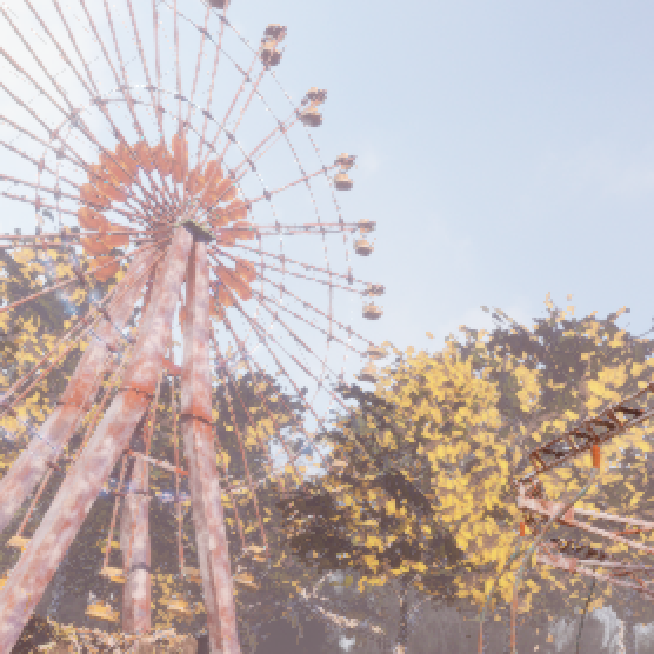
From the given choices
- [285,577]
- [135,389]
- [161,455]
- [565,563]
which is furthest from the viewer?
[161,455]

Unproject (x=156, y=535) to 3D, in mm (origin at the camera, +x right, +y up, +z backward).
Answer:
(-15860, -19836, -68685)

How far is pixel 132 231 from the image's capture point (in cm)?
4470

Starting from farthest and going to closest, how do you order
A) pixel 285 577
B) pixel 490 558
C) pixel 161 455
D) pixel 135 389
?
pixel 161 455 > pixel 285 577 > pixel 135 389 > pixel 490 558

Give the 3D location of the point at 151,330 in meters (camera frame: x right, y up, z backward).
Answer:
(-9.55, -0.52, -41.71)

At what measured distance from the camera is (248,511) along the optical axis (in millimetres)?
67969

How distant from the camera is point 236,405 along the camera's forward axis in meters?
71.2

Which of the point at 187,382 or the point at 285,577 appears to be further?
the point at 285,577

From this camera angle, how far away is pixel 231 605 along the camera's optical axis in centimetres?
3990

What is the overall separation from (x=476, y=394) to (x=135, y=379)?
17.8 metres

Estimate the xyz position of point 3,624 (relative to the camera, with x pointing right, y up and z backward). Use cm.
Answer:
(-1343, -1254, -3029)

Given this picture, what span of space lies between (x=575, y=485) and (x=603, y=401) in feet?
42.4

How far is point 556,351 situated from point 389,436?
20561mm

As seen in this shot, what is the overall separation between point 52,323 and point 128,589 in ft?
114

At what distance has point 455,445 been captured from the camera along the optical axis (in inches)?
1576

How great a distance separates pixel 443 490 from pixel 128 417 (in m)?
16.4

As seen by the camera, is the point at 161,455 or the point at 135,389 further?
the point at 161,455

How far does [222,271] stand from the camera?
52447mm

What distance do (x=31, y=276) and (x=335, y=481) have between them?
131ft

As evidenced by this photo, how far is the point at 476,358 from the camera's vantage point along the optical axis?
54484 mm

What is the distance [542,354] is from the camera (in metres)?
53.4

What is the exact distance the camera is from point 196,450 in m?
41.6

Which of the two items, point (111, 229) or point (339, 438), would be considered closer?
point (339, 438)
